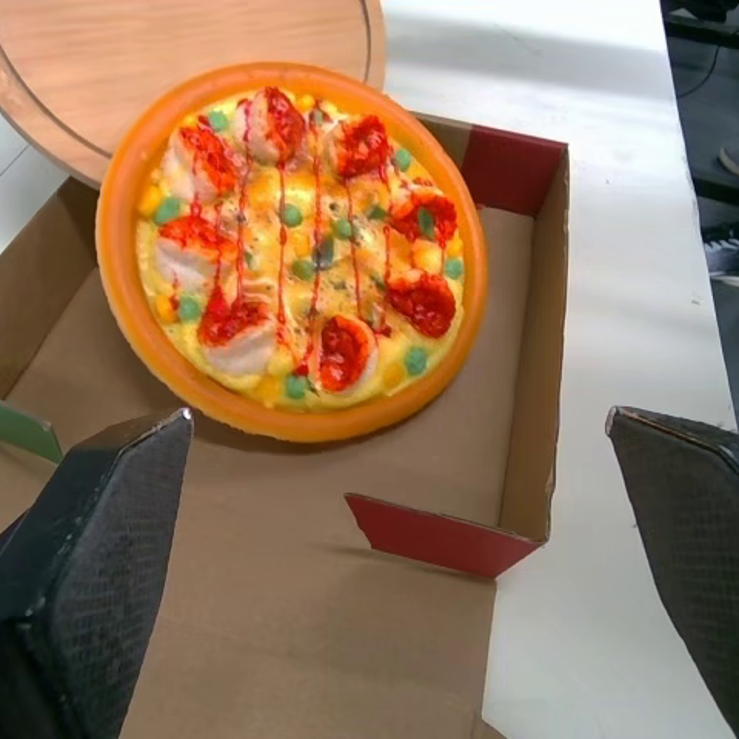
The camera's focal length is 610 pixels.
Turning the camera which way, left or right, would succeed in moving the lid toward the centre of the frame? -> Left.
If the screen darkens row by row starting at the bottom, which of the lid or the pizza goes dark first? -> The pizza.
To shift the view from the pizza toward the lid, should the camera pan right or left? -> Left.
